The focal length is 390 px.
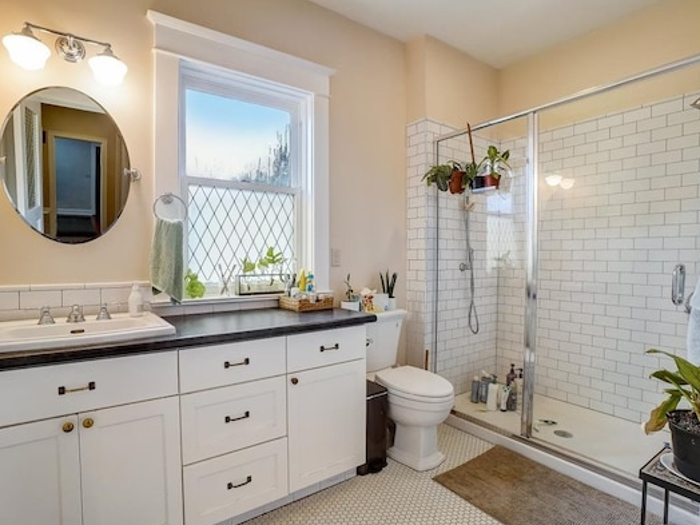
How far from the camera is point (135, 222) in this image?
6.27 feet

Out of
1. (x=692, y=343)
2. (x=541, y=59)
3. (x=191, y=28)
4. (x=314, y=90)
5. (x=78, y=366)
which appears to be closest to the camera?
(x=78, y=366)

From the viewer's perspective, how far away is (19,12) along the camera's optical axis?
1644 millimetres

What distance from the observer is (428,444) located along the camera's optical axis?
2282mm

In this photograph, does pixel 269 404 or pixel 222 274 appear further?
pixel 222 274

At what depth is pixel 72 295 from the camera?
5.69 feet

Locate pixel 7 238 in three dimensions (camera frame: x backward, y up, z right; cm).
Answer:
(-162, 10, -149)

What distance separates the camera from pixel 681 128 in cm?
257

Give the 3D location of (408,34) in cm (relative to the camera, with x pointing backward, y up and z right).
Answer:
(-294, 169, 42)

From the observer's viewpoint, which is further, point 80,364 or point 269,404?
point 269,404

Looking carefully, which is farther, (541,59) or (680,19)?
(541,59)

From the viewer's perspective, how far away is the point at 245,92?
2.35 metres

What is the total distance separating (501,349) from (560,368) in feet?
1.51

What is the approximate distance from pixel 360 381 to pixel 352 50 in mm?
2237

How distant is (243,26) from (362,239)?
151cm

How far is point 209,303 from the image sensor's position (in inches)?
83.3

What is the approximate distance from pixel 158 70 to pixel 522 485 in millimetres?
2904

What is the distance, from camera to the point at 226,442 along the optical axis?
5.35 feet

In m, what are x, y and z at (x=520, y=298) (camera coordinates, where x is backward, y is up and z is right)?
(-3.25, -0.30, 1.39)

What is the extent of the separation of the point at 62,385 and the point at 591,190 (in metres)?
3.40

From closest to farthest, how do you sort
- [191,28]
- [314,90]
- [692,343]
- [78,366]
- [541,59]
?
1. [78,366]
2. [692,343]
3. [191,28]
4. [314,90]
5. [541,59]

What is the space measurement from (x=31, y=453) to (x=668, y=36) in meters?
4.03

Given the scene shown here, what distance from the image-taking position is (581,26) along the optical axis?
2940 mm
